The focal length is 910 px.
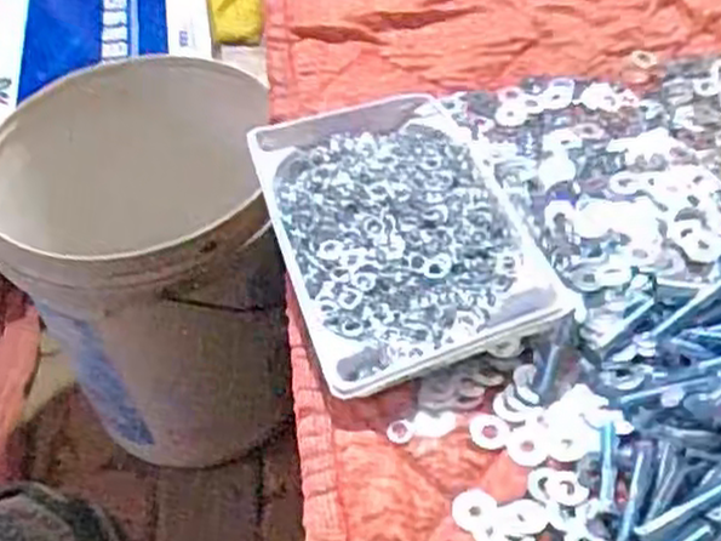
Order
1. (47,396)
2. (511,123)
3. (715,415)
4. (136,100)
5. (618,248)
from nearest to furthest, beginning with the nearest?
(715,415) < (618,248) < (511,123) < (136,100) < (47,396)

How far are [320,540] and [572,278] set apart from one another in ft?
0.723

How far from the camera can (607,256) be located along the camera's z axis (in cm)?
57.0

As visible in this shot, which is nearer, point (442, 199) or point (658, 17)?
point (442, 199)

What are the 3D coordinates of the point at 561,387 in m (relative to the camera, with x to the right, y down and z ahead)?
(0.117, 0.068, 0.536)

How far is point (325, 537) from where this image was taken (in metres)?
0.482

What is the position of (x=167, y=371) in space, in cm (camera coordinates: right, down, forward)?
(-18.5, 9.7, 86.9)

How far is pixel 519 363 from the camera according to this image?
547 millimetres

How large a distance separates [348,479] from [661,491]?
16.6 cm

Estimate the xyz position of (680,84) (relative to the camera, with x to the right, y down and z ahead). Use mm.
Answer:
(243, -142, 705)

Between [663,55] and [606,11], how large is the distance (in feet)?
0.200

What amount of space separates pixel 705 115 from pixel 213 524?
2.206 feet

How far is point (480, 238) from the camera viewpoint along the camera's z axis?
58.4 cm

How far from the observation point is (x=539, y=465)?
510 mm

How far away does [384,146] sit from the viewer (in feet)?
2.098

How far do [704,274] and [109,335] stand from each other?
1.688 ft

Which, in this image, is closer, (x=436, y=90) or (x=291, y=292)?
(x=291, y=292)

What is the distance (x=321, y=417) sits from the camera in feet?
1.741

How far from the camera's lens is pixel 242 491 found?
3.308ft

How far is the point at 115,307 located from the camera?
30.34 inches

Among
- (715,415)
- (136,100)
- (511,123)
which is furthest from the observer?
(136,100)

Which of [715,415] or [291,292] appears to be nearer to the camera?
[715,415]

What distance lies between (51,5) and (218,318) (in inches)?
21.03
